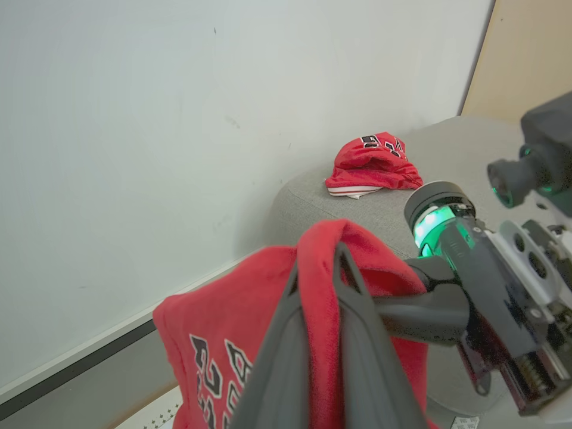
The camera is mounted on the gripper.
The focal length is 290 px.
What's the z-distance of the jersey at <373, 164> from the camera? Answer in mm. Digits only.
556

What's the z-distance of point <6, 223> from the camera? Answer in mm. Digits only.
451

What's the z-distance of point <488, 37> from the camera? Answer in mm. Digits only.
1289

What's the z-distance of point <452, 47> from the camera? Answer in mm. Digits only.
1190

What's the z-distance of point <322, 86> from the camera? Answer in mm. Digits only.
771

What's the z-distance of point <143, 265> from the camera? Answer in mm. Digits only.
632

